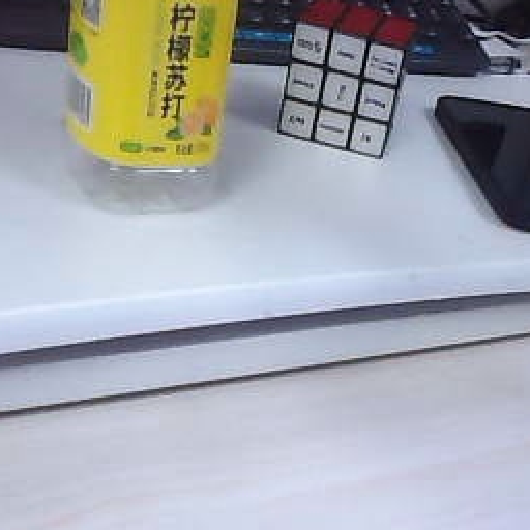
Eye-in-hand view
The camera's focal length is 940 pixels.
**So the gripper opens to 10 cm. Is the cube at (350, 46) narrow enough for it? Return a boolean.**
True

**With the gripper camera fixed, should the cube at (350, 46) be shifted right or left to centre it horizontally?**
Left

